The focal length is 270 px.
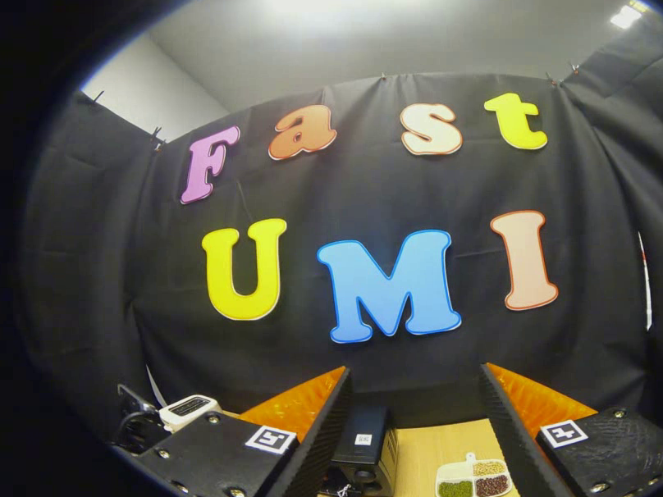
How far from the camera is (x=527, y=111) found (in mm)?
574

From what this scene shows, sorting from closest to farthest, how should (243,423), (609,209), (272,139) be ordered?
(243,423) → (609,209) → (272,139)

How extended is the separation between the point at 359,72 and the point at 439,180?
1.648 m

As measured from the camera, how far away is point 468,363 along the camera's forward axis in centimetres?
52.5

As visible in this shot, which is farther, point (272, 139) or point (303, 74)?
point (303, 74)

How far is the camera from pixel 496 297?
536mm

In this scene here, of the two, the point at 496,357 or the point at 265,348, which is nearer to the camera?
the point at 496,357

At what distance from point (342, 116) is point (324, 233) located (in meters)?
0.430

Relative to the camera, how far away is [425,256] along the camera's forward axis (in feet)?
1.975

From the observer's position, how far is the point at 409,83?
72.2 cm

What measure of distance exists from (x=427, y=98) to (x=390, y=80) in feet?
0.570

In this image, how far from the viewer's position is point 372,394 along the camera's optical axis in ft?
1.898

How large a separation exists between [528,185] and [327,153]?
581 mm

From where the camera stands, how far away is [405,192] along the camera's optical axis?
2.111 ft

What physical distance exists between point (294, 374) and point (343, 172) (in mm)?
638

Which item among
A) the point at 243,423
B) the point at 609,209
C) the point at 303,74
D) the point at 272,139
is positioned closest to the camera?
the point at 243,423

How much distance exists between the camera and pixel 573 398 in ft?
1.226

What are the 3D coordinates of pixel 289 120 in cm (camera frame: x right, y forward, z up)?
(-17.2, 78.0, 47.5)

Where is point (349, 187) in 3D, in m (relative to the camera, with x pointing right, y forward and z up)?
(0.041, 0.684, 0.184)

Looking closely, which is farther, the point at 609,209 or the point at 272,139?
the point at 272,139

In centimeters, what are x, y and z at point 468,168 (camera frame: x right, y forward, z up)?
(35.7, 61.0, 25.5)

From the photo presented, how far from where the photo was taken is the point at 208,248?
0.770 meters

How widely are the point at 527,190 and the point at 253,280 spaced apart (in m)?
0.808
